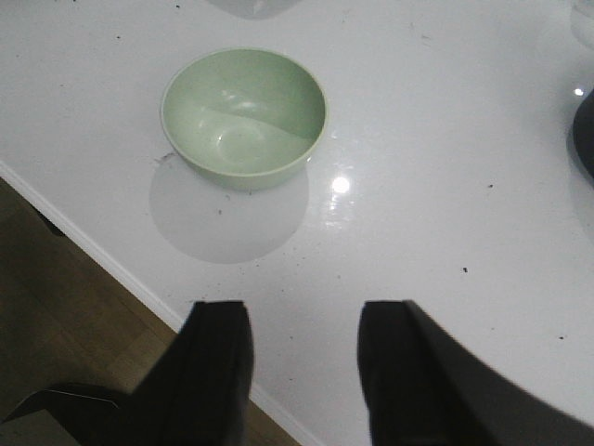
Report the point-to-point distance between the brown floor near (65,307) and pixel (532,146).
Roughly 111.3 centimeters.
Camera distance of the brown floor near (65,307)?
Depth: 115.4 centimeters.
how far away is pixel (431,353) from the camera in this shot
8.9 centimeters or so.
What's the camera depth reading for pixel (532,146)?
Approximately 44.4 centimeters.
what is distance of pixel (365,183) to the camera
Close to 41.1 centimeters.
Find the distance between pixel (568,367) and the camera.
The depth is 34.4 centimeters.
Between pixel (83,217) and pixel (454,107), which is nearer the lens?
It's pixel (83,217).
